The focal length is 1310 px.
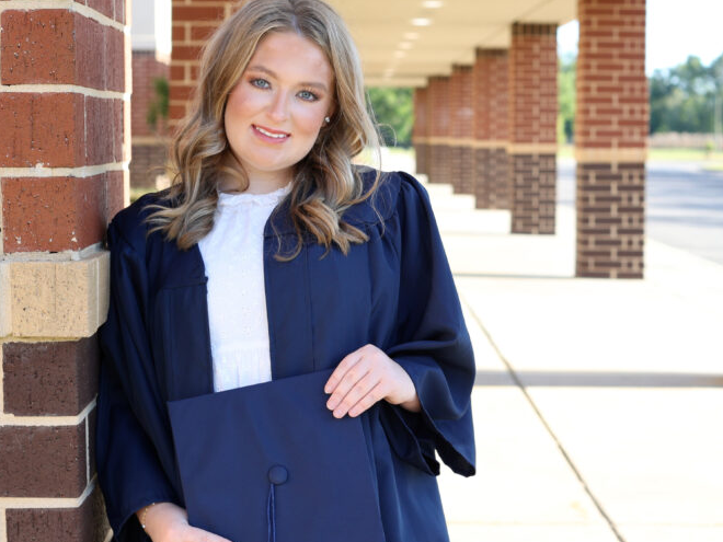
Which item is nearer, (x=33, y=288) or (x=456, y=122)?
(x=33, y=288)

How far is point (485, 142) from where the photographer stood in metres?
25.8

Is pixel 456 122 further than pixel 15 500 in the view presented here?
Yes

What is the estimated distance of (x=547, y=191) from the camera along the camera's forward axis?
64.6ft

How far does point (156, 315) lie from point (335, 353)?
0.98 ft

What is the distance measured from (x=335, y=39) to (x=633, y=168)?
1222 centimetres

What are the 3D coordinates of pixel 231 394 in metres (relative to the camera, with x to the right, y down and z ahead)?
(-0.20, 0.19, 2.04)

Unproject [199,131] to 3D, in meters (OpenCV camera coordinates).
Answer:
(-0.28, -0.24, 2.27)

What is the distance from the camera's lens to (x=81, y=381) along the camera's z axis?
207cm

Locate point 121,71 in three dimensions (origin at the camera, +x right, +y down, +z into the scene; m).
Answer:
(-0.44, -0.36, 2.39)

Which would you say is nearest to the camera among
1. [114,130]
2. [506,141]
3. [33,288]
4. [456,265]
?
[33,288]

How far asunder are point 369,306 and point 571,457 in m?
3.97

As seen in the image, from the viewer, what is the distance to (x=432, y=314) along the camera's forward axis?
223 cm

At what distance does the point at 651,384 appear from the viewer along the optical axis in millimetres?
7721

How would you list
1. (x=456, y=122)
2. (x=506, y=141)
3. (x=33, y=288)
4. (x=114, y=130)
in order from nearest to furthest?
1. (x=33, y=288)
2. (x=114, y=130)
3. (x=506, y=141)
4. (x=456, y=122)

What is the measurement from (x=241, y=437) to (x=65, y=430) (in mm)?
279

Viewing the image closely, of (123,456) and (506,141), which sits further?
(506,141)

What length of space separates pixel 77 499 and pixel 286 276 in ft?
1.59

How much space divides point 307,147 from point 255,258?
0.22 m

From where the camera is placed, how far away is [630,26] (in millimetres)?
13750

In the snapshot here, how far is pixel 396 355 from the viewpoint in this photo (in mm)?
2227

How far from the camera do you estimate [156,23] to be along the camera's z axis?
27.6 m

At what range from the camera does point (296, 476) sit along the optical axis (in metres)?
2.04
